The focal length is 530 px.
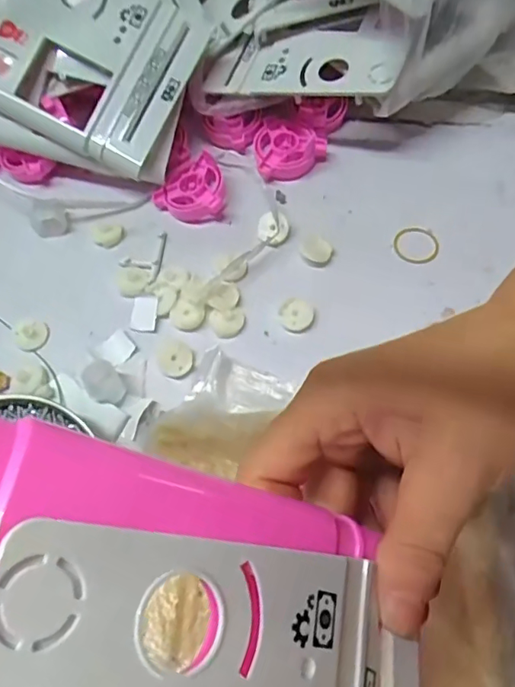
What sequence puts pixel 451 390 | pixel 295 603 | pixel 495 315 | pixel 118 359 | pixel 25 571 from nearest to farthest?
pixel 25 571 < pixel 295 603 < pixel 451 390 < pixel 495 315 < pixel 118 359

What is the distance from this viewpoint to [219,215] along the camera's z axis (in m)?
0.396

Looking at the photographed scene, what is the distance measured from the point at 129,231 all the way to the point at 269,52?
169mm

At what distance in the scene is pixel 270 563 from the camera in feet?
0.484

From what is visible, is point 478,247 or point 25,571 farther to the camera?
point 478,247

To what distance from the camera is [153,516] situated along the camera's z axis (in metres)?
0.135

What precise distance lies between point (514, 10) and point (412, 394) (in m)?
0.357

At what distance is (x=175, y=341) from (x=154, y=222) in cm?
10.2

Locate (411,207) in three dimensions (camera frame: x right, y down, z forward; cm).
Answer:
(11.4, -10.0, 38.8)

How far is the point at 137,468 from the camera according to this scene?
0.469 ft

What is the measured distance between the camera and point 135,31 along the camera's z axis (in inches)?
14.37

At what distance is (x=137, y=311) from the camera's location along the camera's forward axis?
364 mm

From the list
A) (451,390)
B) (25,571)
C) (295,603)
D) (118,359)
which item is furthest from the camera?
(118,359)

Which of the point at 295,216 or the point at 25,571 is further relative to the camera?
the point at 295,216

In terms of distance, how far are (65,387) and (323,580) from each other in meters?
0.240

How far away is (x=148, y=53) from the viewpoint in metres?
0.364

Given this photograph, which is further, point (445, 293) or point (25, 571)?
point (445, 293)

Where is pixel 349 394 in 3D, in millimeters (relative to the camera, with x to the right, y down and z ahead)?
(31, 17, 176)

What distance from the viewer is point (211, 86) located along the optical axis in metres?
0.396

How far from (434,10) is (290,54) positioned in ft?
0.328

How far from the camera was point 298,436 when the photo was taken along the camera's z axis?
17.9 cm

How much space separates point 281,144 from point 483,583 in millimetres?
319

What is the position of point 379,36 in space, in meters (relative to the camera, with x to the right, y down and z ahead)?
(0.081, -0.205, 0.351)
